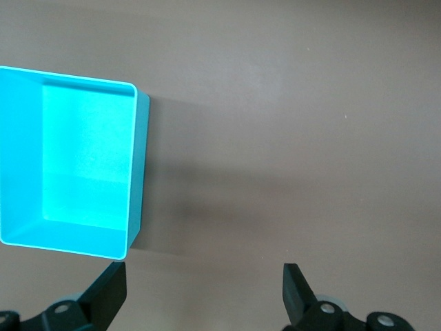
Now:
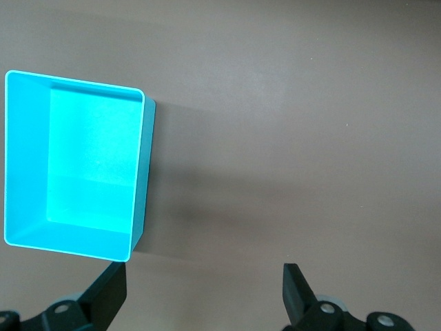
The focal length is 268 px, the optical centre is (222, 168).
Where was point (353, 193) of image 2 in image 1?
[353, 186]
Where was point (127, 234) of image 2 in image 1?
[123, 231]
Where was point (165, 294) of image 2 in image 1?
[163, 291]
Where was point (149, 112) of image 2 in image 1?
[142, 107]
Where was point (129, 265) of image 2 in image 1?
[127, 264]
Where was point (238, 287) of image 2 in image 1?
[237, 283]
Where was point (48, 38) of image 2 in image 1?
[38, 32]
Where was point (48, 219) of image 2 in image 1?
[44, 217]
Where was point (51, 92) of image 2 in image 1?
[43, 88]
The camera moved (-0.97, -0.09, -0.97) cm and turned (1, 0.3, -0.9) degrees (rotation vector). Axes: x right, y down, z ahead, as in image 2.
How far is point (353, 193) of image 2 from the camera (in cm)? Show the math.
In image 1: (353, 186)
Lens distortion: small
Corrected for the turn = (353, 186) rotated by (-1, -0.3, 0.9) degrees = (351, 193)
Shift in x = 351 - 353 = -2 px, too small to triangulate
Depth by eye ~ 56.1 cm
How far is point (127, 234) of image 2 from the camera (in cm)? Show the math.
In image 1: (123, 231)
Lens distortion: small
Corrected for the turn = (123, 231) rotated by (-1, -0.3, 0.9) degrees = (120, 234)
Shift in x = 120 - 127 = -7 px, too small to triangulate
Depth by eye ~ 58.1 cm
